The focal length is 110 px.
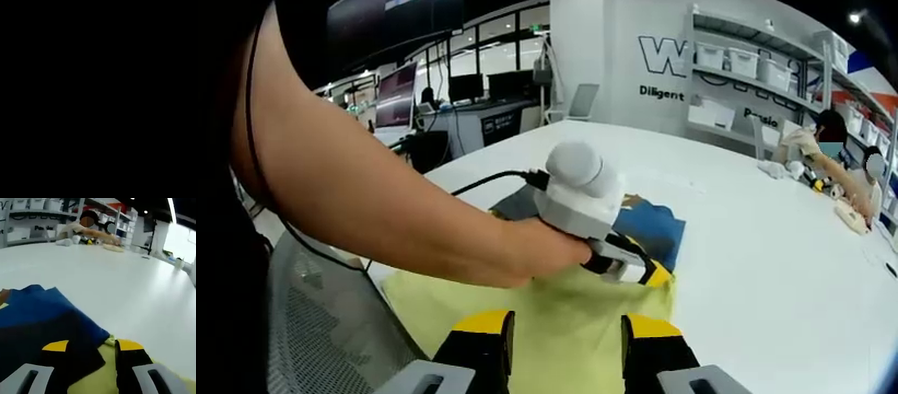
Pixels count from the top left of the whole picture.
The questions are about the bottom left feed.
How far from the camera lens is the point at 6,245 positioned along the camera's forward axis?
44.89 inches

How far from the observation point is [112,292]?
25.5cm

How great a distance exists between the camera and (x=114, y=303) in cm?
21.7

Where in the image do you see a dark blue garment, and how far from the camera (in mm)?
(25,325), 118 mm

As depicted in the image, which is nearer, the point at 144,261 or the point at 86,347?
the point at 86,347

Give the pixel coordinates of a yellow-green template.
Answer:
[99,386]

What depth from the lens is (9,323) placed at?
11.0 centimetres

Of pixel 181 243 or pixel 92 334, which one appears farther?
pixel 181 243

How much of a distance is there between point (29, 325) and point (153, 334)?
189mm

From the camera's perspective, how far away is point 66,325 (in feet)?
0.448

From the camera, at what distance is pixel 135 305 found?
224mm

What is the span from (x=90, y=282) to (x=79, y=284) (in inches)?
1.25

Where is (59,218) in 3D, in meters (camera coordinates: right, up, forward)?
(-0.964, 1.959, 2.141)

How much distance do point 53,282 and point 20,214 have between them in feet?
7.438

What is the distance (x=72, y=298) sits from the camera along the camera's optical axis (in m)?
0.205

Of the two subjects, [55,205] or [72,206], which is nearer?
[55,205]

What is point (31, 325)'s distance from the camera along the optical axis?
0.122 m

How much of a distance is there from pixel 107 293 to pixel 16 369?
0.223 m

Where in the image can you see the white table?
[133, 291]

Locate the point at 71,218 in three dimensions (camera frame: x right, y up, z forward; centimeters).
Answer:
(-68.8, 202.5, 230.6)
